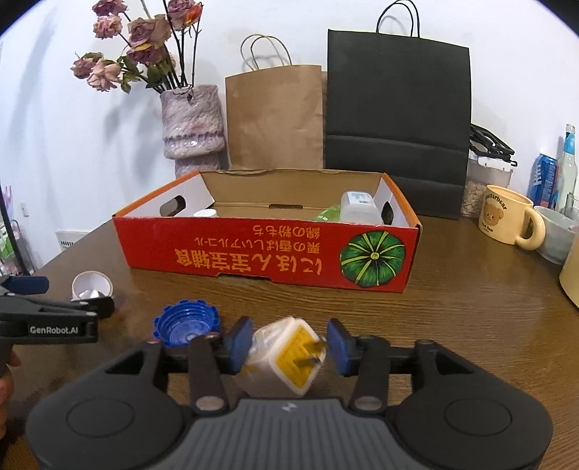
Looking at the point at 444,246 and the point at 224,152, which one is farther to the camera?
the point at 224,152

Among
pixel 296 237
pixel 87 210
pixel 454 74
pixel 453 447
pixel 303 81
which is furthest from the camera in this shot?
pixel 87 210

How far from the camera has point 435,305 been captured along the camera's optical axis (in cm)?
22.7

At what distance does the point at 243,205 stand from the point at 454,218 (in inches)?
15.05

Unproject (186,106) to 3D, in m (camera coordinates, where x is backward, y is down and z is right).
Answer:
(-0.419, -0.293, -0.196)

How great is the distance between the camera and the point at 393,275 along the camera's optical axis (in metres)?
0.234

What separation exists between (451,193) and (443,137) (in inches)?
3.92

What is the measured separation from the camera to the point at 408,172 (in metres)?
0.406

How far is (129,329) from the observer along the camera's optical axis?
0.678 feet

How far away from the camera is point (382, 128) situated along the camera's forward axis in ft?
1.265

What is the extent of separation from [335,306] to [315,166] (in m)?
0.323

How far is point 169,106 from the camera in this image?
1.371ft

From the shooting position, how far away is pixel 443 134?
1.173ft

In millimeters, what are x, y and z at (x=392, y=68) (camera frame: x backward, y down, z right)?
(-331, -313, 166)

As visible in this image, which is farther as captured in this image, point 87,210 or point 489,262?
point 87,210

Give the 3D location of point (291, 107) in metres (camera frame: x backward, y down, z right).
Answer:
(-0.438, -0.284, 0.002)

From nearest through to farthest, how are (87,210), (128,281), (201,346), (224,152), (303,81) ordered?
(201,346) < (128,281) < (303,81) < (224,152) < (87,210)

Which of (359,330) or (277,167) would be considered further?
(277,167)

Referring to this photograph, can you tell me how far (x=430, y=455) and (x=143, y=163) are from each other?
804 millimetres

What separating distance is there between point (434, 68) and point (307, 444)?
19.54 inches

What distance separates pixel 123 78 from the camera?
362 mm

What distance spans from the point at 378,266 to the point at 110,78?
557 millimetres

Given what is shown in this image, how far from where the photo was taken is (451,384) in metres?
0.057
